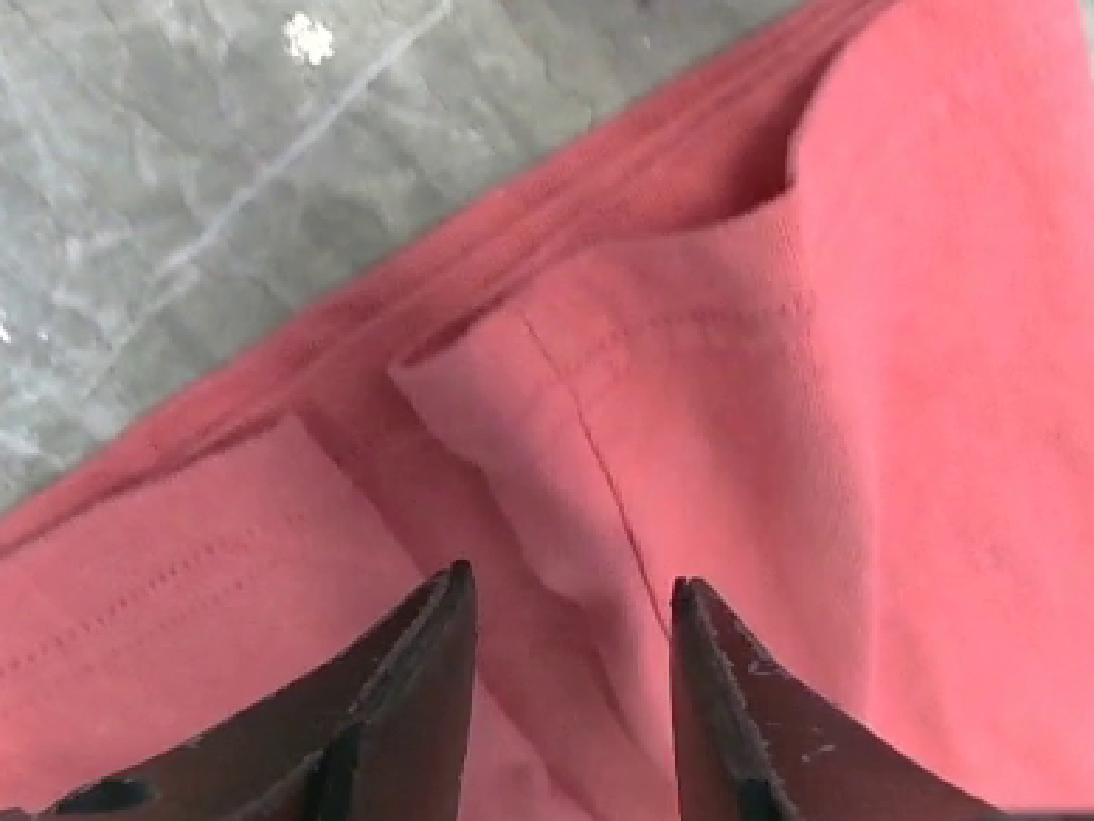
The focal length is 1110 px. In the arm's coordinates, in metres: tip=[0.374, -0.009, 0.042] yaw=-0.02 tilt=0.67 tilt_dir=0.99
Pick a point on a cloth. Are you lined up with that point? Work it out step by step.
Cloth: at (802, 341)
Where the gripper would land if lowered vertically: (512, 530)
Gap right in the image ≈ 0.042 m
Gap up in the image ≈ 0.030 m
Image right, in the arm's axes = (cos(yaw), sin(yaw)) = (cos(-0.02), sin(-0.02)) = (1.000, -0.020)
Image up, in the arm's axes = (-sin(yaw), cos(yaw)) = (0.020, 1.000)
Move = gap right * image right + gap up * image up = 0.042 * (1.000, -0.020) + 0.030 * (0.020, 1.000) = (0.043, 0.029) m
New position = tip + move = (0.374, -0.009) + (0.043, 0.029) = (0.417, 0.020) m
Distance to move = sqrt(0.043^2 + 0.029^2) = 0.052 m
Lined up (within 0.02 m)? 0.052 >= 0.02, so no
